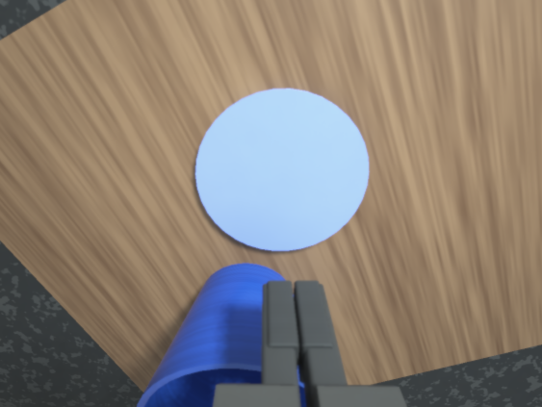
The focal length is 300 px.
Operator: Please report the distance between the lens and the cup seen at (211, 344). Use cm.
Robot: 12.6 cm
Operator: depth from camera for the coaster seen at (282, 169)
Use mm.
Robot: 159 mm
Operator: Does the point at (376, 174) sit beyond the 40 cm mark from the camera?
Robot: no
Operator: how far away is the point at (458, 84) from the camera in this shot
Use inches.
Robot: 5.7 in
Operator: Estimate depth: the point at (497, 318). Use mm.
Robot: 215 mm
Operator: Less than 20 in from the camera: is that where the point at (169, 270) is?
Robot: yes
